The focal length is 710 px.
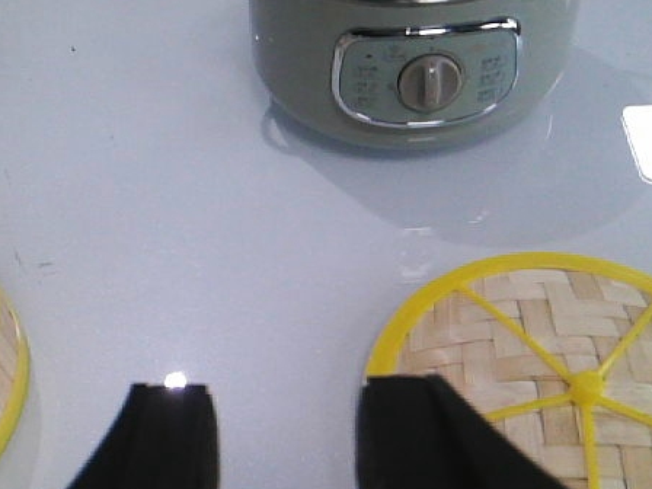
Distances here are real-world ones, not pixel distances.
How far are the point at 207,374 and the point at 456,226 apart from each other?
0.20m

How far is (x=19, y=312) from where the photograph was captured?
465 millimetres

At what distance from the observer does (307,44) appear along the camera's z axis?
1.587 feet

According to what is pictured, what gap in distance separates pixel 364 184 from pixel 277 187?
0.07 meters

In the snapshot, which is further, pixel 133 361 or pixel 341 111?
pixel 341 111

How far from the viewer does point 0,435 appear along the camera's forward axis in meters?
0.40

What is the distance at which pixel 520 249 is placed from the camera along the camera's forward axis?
492 mm

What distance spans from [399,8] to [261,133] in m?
0.17

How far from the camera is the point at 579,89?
599 mm

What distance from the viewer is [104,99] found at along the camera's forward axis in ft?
2.00

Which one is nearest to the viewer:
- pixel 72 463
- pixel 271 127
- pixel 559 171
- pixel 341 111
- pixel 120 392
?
pixel 72 463

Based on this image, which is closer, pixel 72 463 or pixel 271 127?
pixel 72 463

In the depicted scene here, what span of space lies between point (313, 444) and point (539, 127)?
0.31 meters

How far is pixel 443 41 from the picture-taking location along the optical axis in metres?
0.45

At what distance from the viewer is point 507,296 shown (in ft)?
1.42

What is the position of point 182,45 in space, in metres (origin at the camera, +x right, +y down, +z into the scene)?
(-0.134, -0.185, 0.660)

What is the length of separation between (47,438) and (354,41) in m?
0.30

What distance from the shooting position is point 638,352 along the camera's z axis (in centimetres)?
39.9

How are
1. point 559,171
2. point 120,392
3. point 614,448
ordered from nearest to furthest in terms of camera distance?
1. point 614,448
2. point 120,392
3. point 559,171

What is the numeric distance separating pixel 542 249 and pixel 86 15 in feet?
1.62

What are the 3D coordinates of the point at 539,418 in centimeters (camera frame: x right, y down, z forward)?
(10.6, 8.7, 37.1)

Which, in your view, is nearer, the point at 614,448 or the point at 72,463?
the point at 614,448

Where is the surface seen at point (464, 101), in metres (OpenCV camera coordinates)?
(0.092, -0.095, 0.486)
